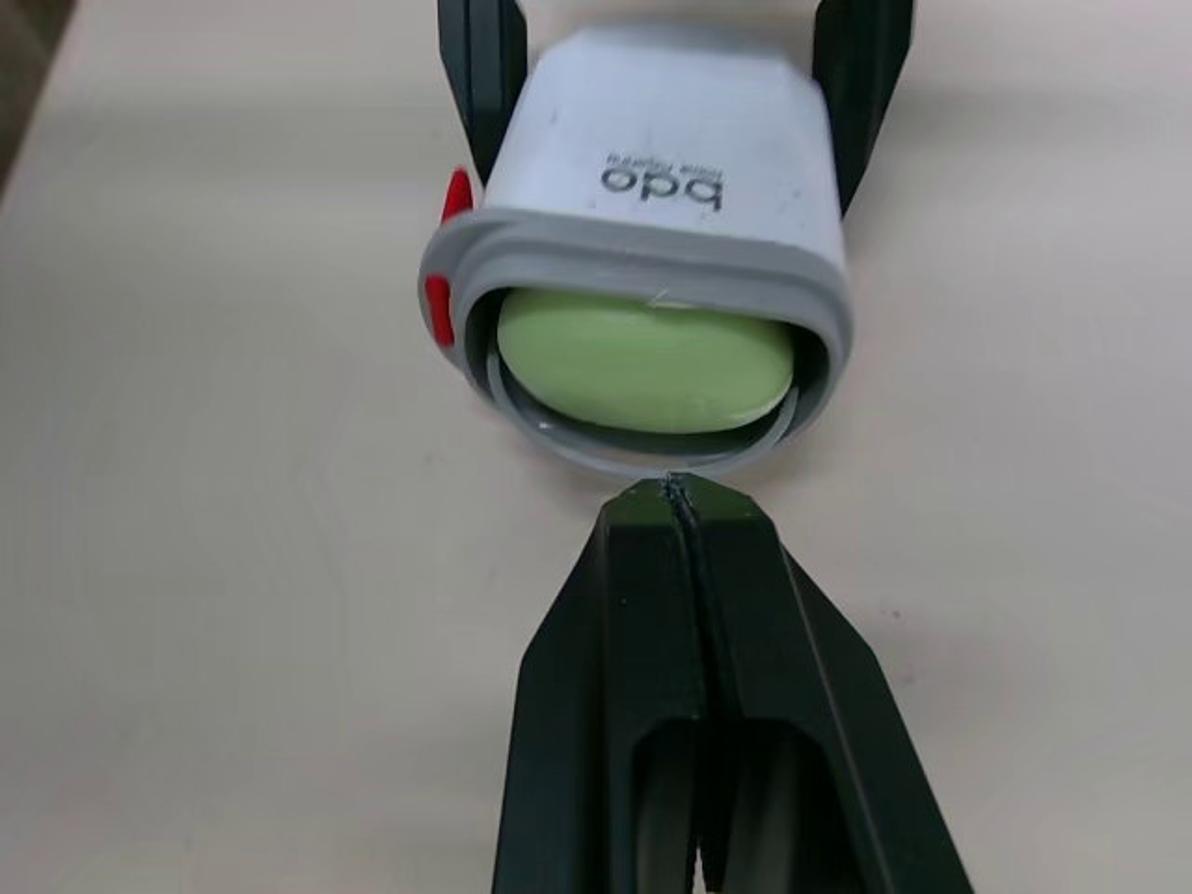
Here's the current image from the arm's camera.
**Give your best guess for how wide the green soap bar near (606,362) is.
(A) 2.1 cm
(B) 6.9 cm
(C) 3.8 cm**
A

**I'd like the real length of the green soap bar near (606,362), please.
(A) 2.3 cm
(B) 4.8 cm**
B

